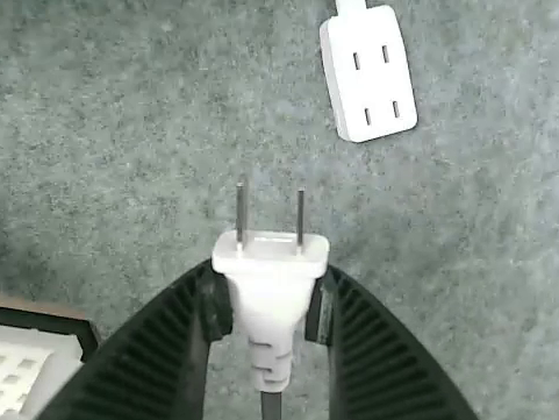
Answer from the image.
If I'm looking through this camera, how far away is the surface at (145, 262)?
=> Approximately 23.3 centimetres.
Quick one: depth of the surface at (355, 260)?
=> Approximately 25.1 centimetres.
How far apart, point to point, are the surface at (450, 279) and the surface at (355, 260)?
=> Approximately 5.1 centimetres.
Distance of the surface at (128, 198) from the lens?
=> Approximately 22.5 centimetres.
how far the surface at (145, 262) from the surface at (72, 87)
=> Approximately 7.9 centimetres.
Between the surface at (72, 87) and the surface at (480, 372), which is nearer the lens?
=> The surface at (72, 87).
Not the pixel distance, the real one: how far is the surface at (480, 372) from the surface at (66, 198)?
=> Approximately 22.0 centimetres.
